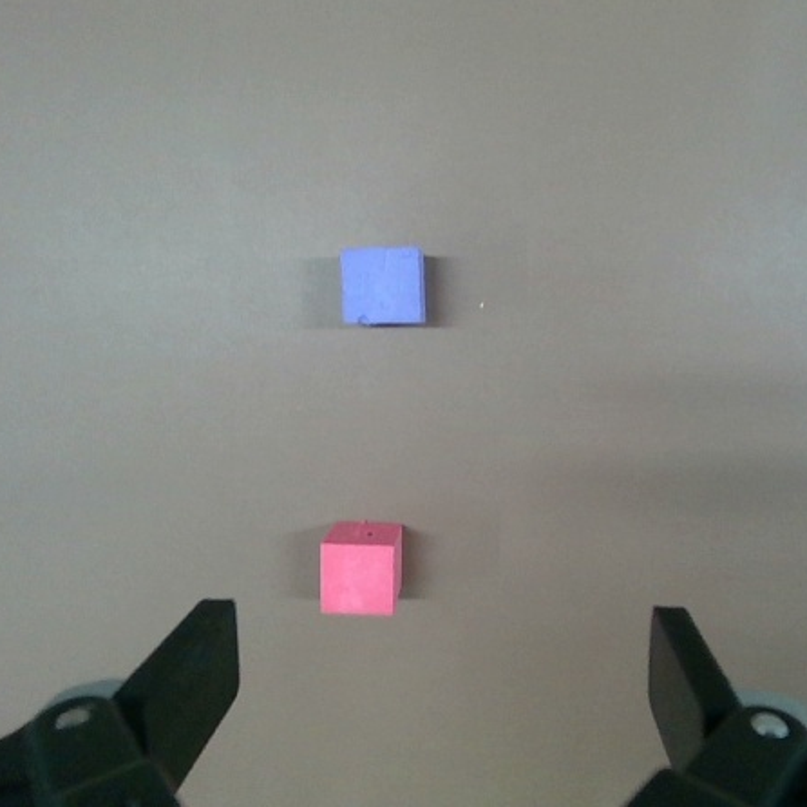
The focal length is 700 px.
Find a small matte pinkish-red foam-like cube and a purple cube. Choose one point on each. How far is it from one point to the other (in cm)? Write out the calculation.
Small matte pinkish-red foam-like cube: at (360, 570), depth ≈ 57.1 cm
Purple cube: at (384, 292), depth ≈ 55.4 cm
Offset across the image ≈ 22.6 cm
Depth offset = 57.1 - 55.4 = 1.7 cm
Straight-line distance = sqrt(offset across the image^2 + depth offset^2) = sqrt(22.6^2 + 1.7^2) = 22.7 cm
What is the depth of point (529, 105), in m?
0.596
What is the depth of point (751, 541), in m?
0.635
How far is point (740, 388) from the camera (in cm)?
62.2
